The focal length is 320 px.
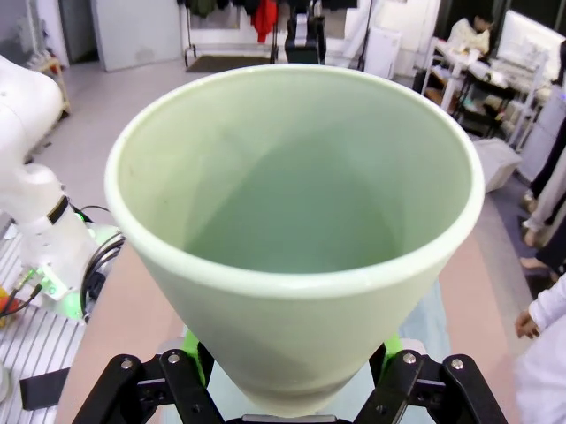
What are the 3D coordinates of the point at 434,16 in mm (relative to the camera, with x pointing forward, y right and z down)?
(2937, 1776, -2420)

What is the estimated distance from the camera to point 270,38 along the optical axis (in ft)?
10.889

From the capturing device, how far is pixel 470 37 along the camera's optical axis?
2507 mm

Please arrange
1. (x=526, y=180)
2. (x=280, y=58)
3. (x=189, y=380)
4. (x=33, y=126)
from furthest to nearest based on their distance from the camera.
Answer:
(x=280, y=58) > (x=526, y=180) > (x=33, y=126) > (x=189, y=380)

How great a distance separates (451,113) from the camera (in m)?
2.383

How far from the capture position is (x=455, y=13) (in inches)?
112.50

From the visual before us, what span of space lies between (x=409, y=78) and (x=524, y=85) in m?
1.750

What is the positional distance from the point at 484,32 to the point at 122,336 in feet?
12.635

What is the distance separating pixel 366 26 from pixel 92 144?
10.226 ft

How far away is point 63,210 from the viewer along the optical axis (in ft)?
1.503

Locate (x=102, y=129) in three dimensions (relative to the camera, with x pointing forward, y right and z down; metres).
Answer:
(2.342, -1.541, -0.780)

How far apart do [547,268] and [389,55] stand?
2.812m

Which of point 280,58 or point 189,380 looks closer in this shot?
point 189,380

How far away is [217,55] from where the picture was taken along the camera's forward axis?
3.561 metres

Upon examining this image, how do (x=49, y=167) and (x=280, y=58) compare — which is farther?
(x=280, y=58)

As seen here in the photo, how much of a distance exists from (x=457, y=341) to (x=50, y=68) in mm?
3532

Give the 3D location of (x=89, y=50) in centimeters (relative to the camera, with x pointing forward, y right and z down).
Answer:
(391.8, -308.6, -271.3)

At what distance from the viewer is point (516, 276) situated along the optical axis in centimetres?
152.7

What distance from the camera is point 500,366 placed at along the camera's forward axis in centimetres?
34.3

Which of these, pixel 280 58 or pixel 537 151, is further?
pixel 280 58

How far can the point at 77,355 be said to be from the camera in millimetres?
331

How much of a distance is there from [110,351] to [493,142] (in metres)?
2.517

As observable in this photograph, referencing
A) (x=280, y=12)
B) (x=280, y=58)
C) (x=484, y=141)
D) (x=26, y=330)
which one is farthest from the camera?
(x=280, y=58)
